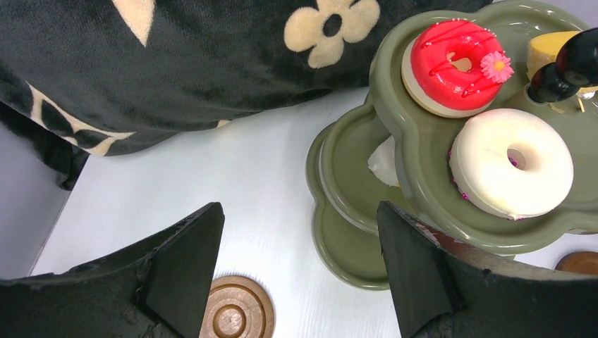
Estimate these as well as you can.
Guess how far the spot at pixel [563, 149] is from the lens. (in mm) Answer: Approximately 177 mm.
the camera and the spot at pixel [211, 267] less than 300 mm apart? Answer: Yes.
If you stretched a string from the spot at pixel [563, 149] straight to the spot at pixel [307, 225], how long would it be (mm)? Answer: Approximately 303 mm.
